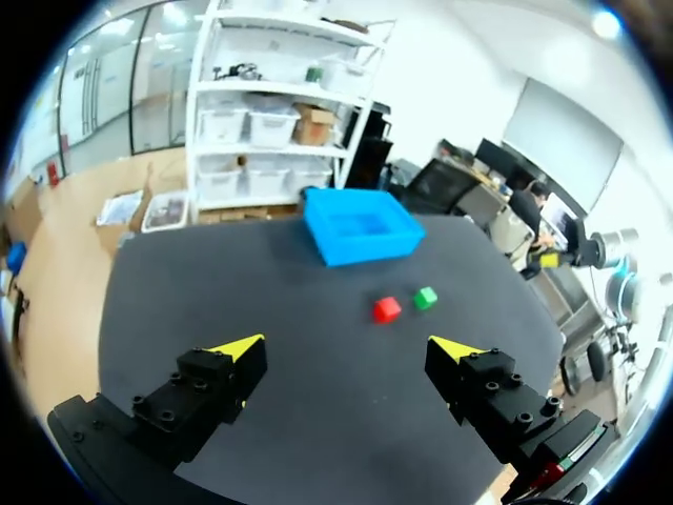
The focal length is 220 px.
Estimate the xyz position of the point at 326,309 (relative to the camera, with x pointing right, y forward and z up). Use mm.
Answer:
(-31, 342, -82)

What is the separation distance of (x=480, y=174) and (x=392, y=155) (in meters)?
1.322

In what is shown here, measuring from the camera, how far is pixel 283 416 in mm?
206

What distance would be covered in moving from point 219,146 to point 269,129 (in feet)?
1.052

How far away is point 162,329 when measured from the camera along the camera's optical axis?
8.41 inches

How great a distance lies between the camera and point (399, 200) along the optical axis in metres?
1.414

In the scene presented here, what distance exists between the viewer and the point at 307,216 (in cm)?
46.9

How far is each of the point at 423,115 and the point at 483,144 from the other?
1198 millimetres

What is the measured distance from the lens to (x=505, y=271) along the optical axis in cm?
65.2

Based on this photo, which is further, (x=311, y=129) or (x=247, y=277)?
(x=311, y=129)

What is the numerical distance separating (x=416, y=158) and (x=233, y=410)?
280.9cm

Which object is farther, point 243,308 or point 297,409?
point 243,308

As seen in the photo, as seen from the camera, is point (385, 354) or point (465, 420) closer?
point (465, 420)

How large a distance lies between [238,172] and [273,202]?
0.373 meters

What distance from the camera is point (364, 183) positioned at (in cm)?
191.8

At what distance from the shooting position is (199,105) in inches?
42.70

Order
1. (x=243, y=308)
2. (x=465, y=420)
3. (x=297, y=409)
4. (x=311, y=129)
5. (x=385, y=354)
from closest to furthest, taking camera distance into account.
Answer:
1. (x=465, y=420)
2. (x=297, y=409)
3. (x=243, y=308)
4. (x=385, y=354)
5. (x=311, y=129)

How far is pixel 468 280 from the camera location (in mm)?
528

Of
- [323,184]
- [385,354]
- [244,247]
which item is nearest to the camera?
[385,354]

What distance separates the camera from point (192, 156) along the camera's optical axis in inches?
39.17

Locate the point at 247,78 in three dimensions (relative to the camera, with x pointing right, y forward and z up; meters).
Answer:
(-0.564, 0.866, 1.025)

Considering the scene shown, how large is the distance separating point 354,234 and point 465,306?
30.9 centimetres

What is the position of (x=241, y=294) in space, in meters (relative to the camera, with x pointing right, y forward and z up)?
(-0.159, 0.307, -0.056)
